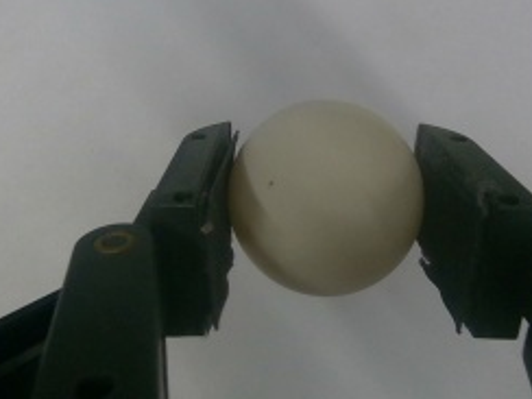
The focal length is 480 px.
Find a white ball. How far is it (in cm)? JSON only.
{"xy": [325, 199], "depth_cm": 8.0}
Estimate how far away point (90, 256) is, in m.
0.065
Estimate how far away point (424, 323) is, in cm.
21.1
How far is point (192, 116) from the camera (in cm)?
21.0
